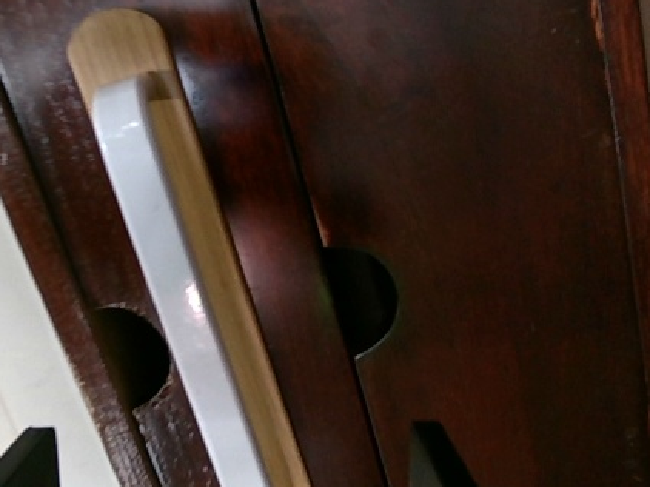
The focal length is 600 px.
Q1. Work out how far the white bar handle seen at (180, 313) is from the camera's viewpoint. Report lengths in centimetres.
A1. Roughly 16.8 centimetres.

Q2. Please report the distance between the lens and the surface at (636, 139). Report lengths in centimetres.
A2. Its depth is about 19.9 centimetres.

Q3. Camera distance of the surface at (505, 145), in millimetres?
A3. About 195 millimetres.

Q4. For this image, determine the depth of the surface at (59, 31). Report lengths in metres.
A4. The depth is 0.170 metres.

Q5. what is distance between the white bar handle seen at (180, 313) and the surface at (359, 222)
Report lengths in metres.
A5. Best guess: 0.066 metres.

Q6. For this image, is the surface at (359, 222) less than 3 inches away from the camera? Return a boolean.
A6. False

